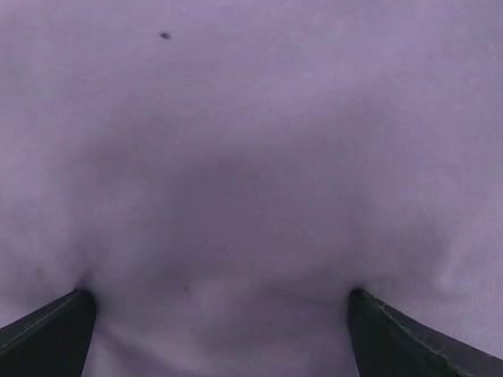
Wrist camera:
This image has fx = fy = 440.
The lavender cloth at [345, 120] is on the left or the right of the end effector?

right

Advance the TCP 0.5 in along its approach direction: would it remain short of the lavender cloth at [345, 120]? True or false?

true

